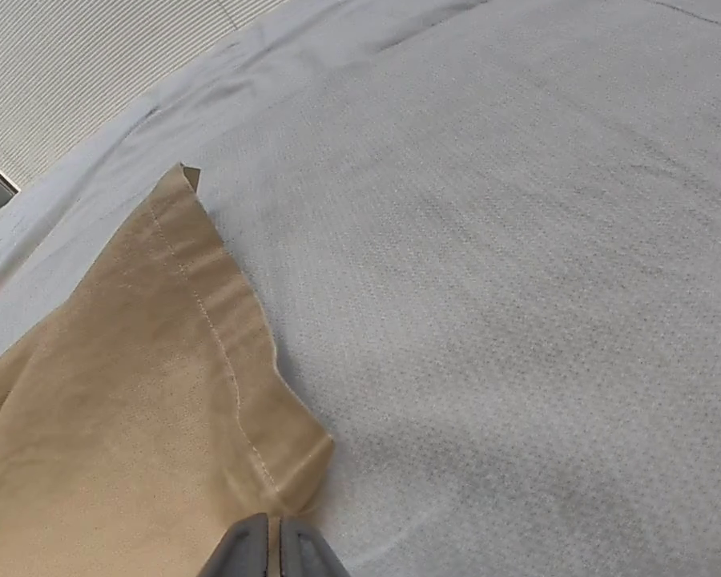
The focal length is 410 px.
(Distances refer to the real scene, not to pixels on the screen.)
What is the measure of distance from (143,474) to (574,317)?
13.2 cm

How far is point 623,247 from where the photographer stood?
11.6cm

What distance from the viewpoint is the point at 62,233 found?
0.364 m

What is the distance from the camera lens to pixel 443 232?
0.494ft

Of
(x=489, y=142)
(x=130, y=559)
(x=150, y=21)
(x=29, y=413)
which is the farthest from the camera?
(x=150, y=21)

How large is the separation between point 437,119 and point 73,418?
0.207 meters

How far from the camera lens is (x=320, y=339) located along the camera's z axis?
0.461 ft

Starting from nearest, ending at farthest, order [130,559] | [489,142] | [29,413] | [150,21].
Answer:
[130,559]
[29,413]
[489,142]
[150,21]

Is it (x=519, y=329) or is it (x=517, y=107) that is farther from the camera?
(x=517, y=107)

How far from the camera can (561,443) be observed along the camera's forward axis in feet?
0.294

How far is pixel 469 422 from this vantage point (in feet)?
0.336

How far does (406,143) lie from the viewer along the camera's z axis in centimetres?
19.8

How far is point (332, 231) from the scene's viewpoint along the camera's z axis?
0.579 ft

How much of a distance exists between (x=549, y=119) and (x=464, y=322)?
10.5cm

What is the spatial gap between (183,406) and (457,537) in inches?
3.44

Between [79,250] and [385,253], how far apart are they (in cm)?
29.4

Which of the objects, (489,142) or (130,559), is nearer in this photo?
(130,559)

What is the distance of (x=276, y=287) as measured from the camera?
0.549 feet

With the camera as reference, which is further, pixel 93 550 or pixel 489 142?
pixel 489 142

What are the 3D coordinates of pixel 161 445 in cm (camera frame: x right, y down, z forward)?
(-6.0, 4.9, 11.3)

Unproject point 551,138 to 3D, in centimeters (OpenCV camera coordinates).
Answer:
(7.8, -5.9, 15.9)

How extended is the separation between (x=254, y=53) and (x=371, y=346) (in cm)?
49.9

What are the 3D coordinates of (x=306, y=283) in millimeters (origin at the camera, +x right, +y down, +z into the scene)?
(-21, -2, 162)
